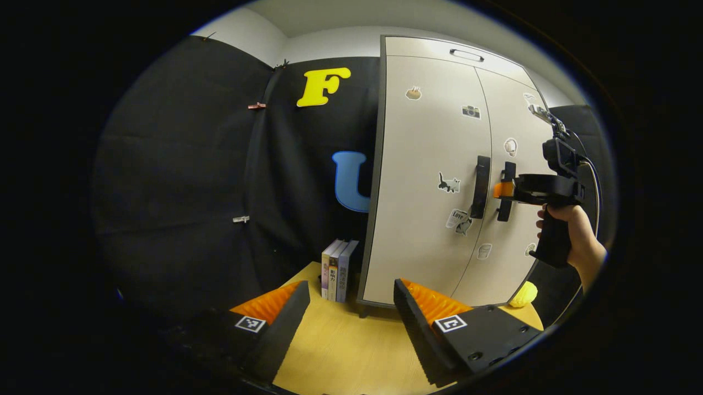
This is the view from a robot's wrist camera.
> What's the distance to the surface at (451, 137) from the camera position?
Depth: 0.321 m.
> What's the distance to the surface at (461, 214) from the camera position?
Depth: 0.335 m.
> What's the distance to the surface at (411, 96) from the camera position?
Depth: 0.332 m.
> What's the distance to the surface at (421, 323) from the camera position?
Depth: 0.070 m.
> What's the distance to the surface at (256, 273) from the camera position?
Depth: 0.888 m.
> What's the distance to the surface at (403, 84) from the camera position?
Depth: 0.332 m.
